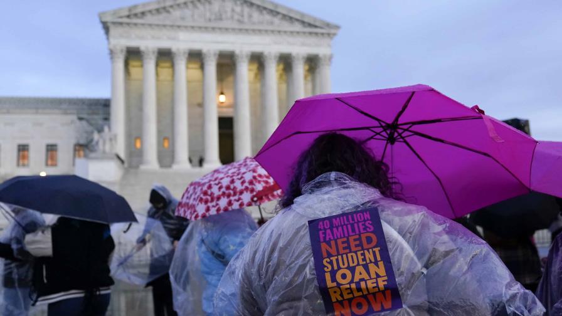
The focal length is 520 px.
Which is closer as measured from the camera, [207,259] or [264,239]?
[264,239]

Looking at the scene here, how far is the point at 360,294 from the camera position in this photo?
2051mm

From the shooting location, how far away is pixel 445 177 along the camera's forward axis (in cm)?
408

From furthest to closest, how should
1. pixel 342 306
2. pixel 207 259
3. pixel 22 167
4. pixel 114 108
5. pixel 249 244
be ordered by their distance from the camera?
1. pixel 22 167
2. pixel 114 108
3. pixel 207 259
4. pixel 249 244
5. pixel 342 306

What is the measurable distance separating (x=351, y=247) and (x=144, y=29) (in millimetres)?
37814

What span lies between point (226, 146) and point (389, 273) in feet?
142

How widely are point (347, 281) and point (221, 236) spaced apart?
10.2 ft

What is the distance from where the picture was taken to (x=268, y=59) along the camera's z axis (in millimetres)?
39250

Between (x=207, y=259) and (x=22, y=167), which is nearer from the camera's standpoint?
(x=207, y=259)

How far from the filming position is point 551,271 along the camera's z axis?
332 cm

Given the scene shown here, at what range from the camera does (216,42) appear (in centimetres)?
3844

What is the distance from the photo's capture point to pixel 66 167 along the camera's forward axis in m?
43.4

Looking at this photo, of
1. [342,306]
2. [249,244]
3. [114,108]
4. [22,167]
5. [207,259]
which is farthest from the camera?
[22,167]

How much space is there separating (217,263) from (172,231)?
115 inches

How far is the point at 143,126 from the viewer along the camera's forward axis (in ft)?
122

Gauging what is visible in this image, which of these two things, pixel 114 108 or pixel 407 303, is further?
pixel 114 108

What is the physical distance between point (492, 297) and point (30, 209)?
4867mm

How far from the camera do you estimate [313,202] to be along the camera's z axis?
2305 millimetres

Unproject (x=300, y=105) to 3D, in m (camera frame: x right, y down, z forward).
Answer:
(0.13, -0.35, 3.44)

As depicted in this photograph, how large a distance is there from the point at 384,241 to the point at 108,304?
425cm

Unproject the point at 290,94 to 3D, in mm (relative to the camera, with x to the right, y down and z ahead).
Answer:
(761, -4981, 40469)

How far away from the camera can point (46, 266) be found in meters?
5.19

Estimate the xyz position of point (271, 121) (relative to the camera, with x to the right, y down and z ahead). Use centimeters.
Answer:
(-73, -276, 3891)
